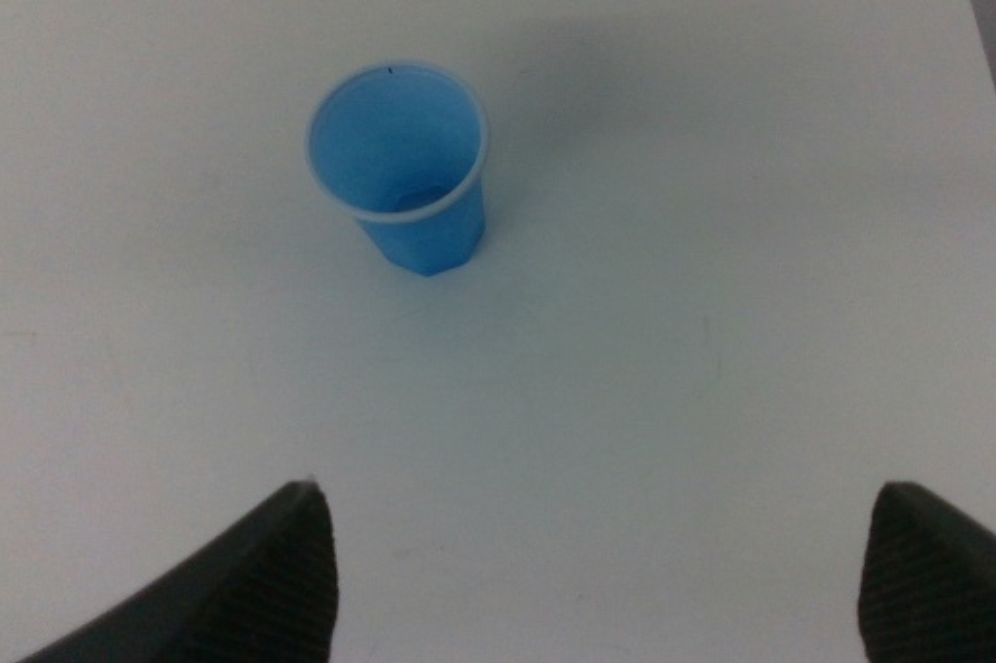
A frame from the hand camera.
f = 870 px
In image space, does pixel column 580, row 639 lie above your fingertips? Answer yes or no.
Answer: No.
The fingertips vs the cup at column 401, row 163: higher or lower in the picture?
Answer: The fingertips are lower in the picture.
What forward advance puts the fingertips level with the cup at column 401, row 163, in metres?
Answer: That'd be 0.301 m.
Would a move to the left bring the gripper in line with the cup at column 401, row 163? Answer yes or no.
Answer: yes
